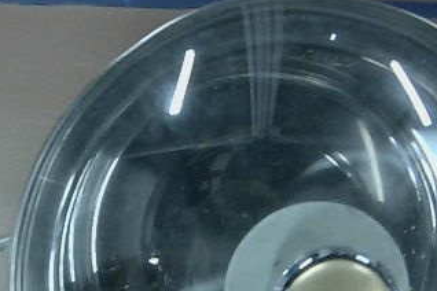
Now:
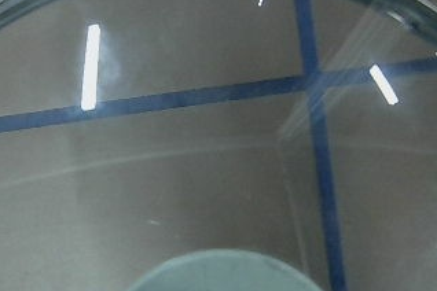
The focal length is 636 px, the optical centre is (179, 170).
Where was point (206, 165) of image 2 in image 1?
out of view
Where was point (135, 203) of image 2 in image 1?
out of view
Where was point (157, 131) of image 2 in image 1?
out of view
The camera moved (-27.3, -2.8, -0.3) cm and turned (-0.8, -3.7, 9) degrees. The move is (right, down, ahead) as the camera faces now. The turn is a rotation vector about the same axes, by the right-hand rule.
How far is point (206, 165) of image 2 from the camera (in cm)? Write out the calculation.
Match in image 1: out of view, so can't triangulate
Depth ≈ 40.3 cm
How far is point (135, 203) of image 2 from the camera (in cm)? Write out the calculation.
Match in image 1: out of view, so can't triangulate
Depth ≈ 40.6 cm
